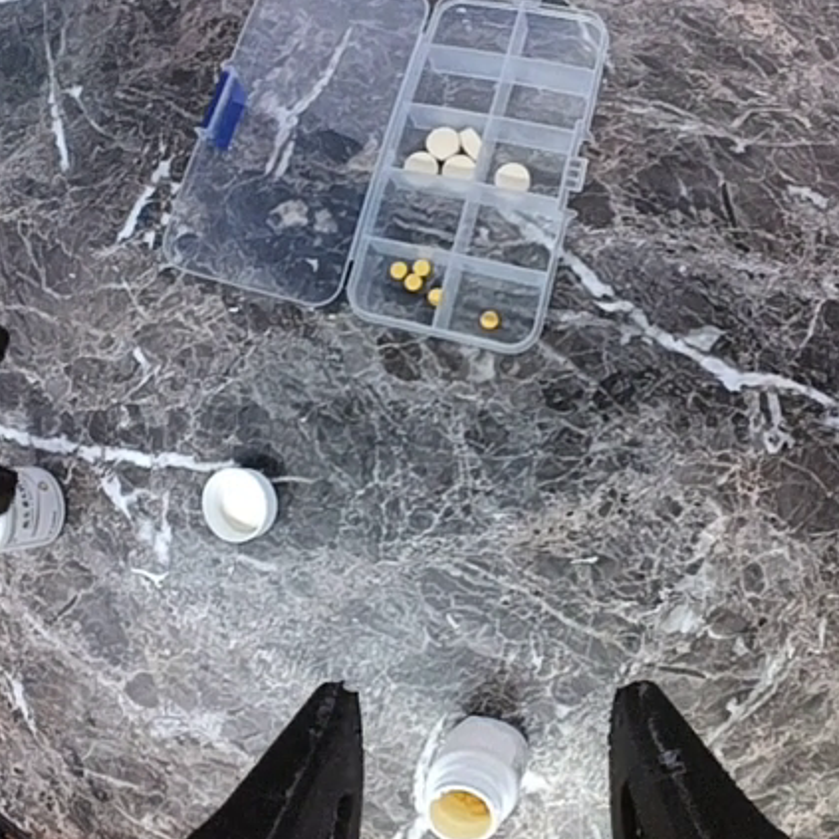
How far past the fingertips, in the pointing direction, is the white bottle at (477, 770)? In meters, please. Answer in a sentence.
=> The white bottle at (477, 770) lies ahead of the gripper tips, along the gripper axis, by 0.048 meters.
